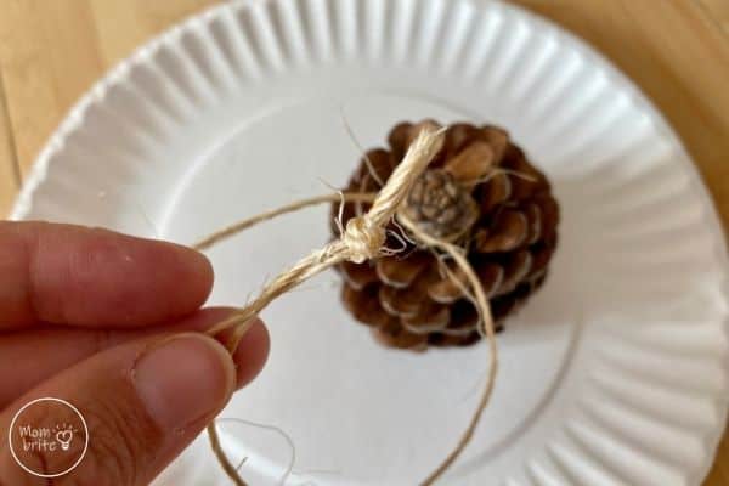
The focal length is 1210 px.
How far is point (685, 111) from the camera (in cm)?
30.5
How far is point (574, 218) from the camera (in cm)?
29.4
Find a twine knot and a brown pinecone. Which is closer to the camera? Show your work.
Twine knot: pixel (362, 239), depth ≈ 19.8 cm
Brown pinecone: pixel (463, 216), depth ≈ 25.5 cm
Comparison: 19.8 < 25.5
Closer: twine knot
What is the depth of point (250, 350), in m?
0.249
